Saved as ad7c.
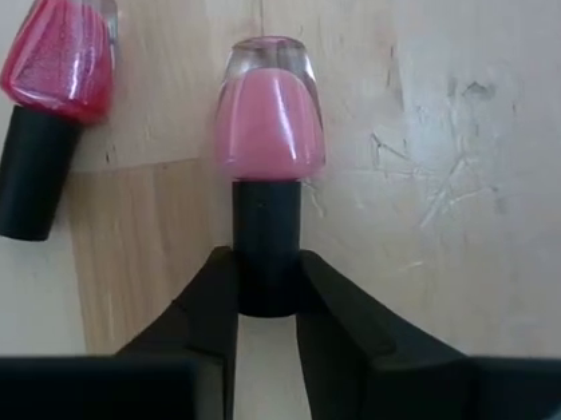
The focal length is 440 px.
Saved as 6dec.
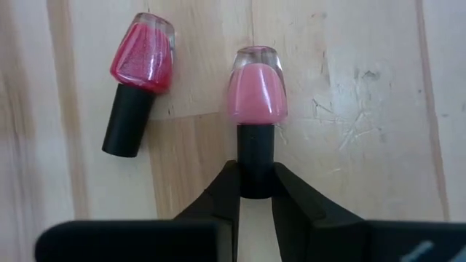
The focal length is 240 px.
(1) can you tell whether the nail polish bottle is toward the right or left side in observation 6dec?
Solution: Left.
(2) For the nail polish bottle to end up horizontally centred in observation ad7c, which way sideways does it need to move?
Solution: Right.
